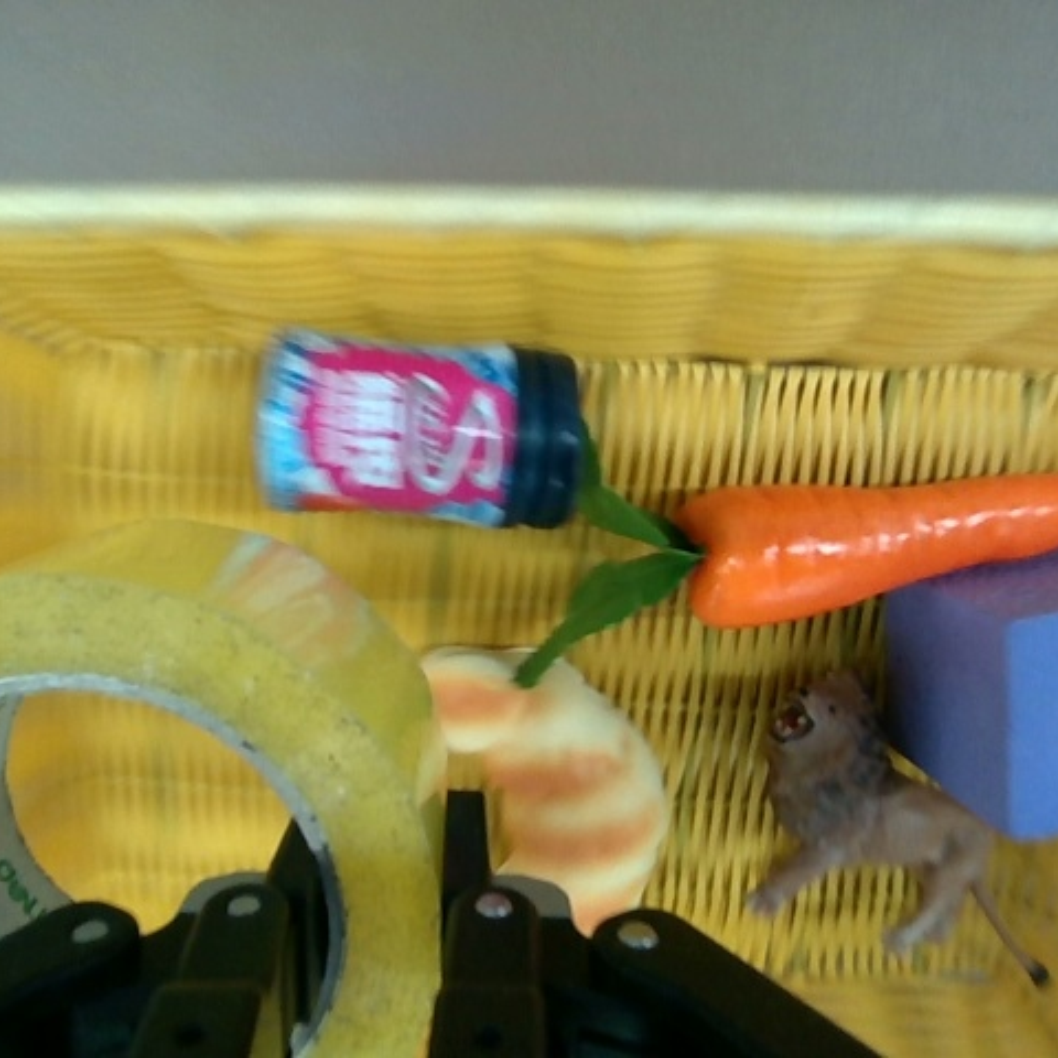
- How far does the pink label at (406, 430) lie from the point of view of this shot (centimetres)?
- 21 centimetres
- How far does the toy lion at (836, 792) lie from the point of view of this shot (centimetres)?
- 25 centimetres
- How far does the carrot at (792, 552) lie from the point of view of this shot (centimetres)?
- 23 centimetres
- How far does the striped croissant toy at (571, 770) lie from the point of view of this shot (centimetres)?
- 25 centimetres
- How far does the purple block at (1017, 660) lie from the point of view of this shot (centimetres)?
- 22 centimetres
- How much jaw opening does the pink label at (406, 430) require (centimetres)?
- 5 centimetres
